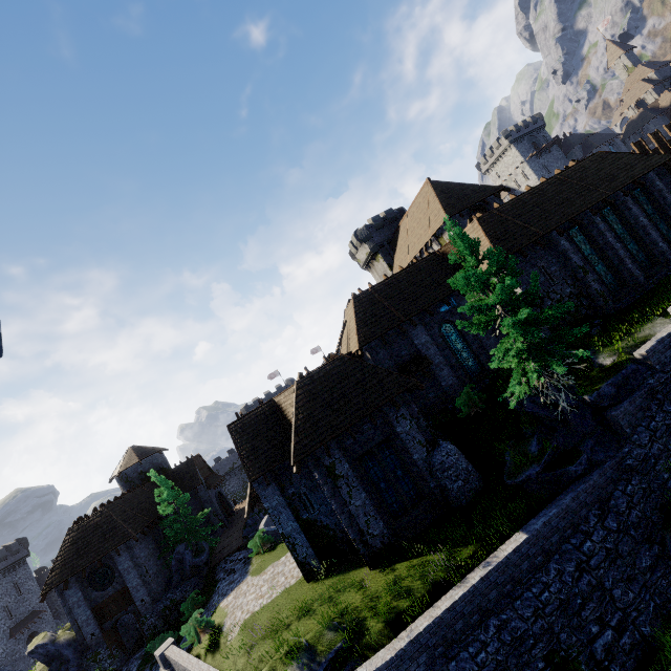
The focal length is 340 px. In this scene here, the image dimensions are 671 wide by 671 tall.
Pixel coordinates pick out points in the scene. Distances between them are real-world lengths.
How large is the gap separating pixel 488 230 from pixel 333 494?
17.5 metres

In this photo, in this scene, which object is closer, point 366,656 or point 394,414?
point 366,656

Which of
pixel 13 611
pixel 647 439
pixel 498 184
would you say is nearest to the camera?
pixel 647 439

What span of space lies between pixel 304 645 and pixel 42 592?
2563 centimetres

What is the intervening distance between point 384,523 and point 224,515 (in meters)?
31.3

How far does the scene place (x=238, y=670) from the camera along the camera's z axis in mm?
14867

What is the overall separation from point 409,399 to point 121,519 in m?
26.7

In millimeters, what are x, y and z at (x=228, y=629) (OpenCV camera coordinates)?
(-5605, 15340, 17500)

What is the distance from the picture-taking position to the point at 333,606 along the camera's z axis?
46.7ft

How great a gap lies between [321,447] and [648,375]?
14.2 metres

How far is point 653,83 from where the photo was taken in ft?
229

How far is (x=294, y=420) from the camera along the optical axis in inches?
643

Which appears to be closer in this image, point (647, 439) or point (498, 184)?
point (647, 439)

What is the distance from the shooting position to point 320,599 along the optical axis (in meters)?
15.3

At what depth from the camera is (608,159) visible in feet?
76.8

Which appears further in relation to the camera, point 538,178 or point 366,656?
point 538,178

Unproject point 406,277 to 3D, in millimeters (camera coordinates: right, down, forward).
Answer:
(4822, -3965, 22859)

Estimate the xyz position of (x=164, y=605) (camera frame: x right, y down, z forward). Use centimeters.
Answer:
(-1315, 2071, 2573)

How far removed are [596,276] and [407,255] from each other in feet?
70.4

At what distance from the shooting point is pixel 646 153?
23062 mm

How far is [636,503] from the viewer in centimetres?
1218

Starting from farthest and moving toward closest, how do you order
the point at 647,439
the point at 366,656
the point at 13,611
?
1. the point at 13,611
2. the point at 647,439
3. the point at 366,656

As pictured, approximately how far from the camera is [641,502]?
1224cm
